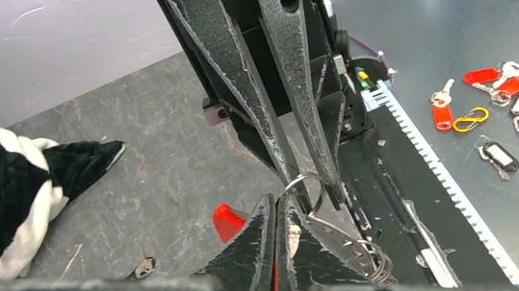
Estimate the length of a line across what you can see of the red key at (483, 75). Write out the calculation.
True size ≈ 5.0 cm
Edges: (463, 80), (500, 72)
Size in the image = √((500 - 463)² + (80 - 72)²) = 38 px
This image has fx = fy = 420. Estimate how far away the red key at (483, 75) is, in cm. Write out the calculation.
Depth = focal length × true size / size in the image = 420 × 5.0 / 38 = 55.3 cm
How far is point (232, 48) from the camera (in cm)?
16.3
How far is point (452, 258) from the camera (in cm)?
45.3
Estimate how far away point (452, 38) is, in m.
0.646
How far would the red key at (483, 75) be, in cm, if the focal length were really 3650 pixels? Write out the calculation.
Depth = focal length × true size / size in the image = 3650 × 5.0 / 38 = 480.3 cm
